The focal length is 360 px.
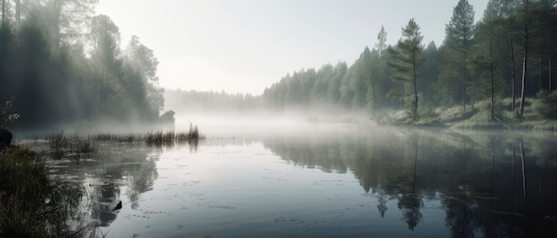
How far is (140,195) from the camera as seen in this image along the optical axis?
436 inches

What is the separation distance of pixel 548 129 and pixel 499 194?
1558 inches

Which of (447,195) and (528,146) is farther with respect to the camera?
(528,146)

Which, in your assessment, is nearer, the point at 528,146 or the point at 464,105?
the point at 528,146

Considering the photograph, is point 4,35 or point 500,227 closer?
point 500,227

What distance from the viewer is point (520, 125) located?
4500 cm

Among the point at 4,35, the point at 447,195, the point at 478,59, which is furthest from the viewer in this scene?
the point at 478,59

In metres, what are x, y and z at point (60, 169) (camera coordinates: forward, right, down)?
(15.49, -9.42, 2.17)

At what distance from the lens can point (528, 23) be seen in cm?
4575

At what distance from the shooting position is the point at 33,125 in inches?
1543

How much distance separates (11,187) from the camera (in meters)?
9.20

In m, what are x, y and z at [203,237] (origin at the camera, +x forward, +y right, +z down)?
(7.24, -1.51, 2.39)

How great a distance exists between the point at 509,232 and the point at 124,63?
6819 centimetres

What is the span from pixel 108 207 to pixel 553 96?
53710 millimetres

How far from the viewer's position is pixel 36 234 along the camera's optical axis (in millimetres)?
5883

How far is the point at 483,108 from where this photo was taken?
51656 mm

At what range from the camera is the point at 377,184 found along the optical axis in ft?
41.5

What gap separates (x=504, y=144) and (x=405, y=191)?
800 inches

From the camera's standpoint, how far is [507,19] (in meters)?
46.6

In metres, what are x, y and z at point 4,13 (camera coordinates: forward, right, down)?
(37.00, -28.26, -10.85)

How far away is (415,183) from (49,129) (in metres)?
42.2

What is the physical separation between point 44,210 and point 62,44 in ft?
149

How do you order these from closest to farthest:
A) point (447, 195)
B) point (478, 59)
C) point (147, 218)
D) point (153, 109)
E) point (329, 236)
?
point (329, 236), point (147, 218), point (447, 195), point (478, 59), point (153, 109)
